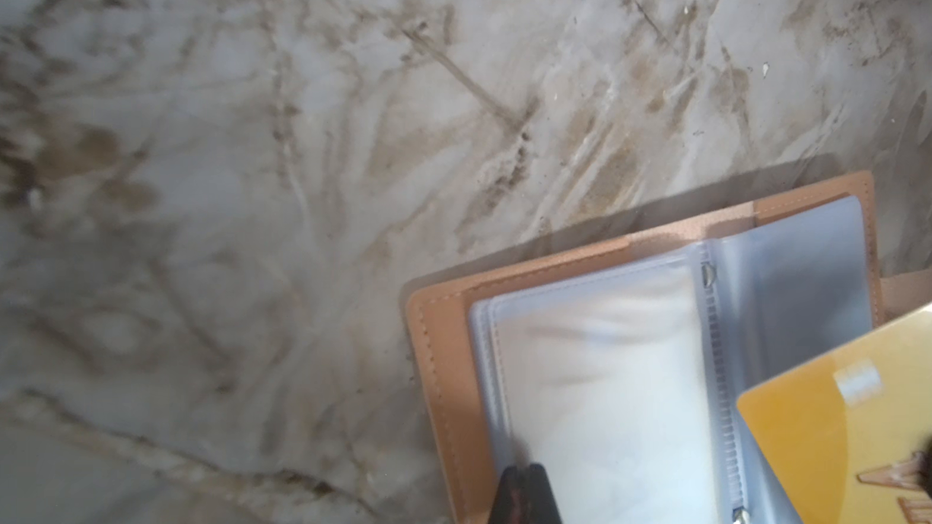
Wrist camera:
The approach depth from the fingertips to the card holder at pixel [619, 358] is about 2.4 centimetres.
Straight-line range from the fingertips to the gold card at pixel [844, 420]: 8.3 centimetres.
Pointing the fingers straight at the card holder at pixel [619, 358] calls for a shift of 2.6 centimetres right and 1.7 centimetres up.
